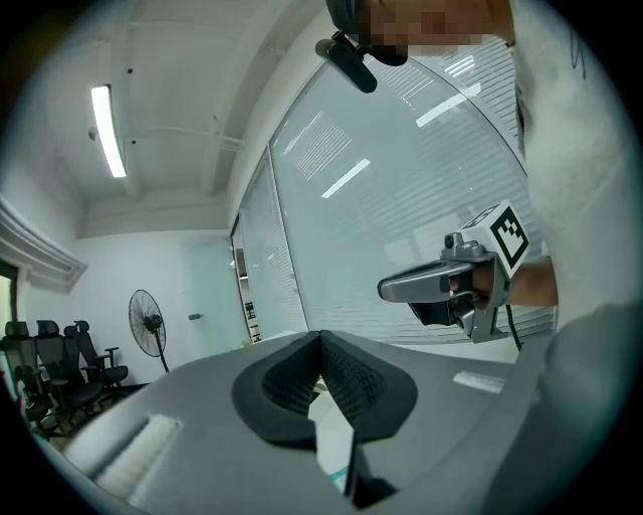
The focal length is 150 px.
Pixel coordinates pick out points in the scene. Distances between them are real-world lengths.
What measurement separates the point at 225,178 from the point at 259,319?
2.76 metres

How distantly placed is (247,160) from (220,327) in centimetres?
248.5

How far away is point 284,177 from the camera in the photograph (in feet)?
3.19

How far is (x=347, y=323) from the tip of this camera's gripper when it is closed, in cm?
61.2

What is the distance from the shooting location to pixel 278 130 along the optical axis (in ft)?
3.36

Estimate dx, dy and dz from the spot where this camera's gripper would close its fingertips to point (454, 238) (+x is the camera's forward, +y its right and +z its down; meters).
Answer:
(0.054, 0.171, -0.077)

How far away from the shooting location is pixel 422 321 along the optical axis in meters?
0.18

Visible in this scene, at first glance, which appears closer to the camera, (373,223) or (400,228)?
(400,228)

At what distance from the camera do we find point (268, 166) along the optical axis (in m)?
1.17

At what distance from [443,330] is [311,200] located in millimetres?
796

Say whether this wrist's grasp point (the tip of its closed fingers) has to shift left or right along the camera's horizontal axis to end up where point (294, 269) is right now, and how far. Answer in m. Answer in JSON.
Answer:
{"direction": "left", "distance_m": 0.175}

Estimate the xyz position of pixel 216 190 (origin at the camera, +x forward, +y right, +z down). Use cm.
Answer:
(266.3, -220.6, -137.7)

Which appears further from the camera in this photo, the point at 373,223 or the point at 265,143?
the point at 265,143

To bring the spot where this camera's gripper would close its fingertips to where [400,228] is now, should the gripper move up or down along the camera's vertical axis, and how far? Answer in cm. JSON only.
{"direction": "up", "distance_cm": 14.4}

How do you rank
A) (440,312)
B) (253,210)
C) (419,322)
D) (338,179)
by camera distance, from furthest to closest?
(253,210) > (338,179) > (419,322) > (440,312)

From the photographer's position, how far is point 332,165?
658mm

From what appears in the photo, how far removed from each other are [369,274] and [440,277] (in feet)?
1.44

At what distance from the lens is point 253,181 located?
1497 mm

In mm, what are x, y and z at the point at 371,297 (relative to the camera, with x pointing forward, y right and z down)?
(562, 193, 160)

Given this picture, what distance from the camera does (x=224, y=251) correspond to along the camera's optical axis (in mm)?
2455

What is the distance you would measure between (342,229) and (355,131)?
1.461 ft

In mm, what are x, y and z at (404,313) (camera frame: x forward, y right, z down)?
(465, 285, 197)

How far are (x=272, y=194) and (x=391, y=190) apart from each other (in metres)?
0.92

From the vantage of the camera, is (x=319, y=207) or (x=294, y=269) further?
(x=294, y=269)

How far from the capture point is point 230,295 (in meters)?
2.31

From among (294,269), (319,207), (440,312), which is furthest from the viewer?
(294,269)

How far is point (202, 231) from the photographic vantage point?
7.526 feet
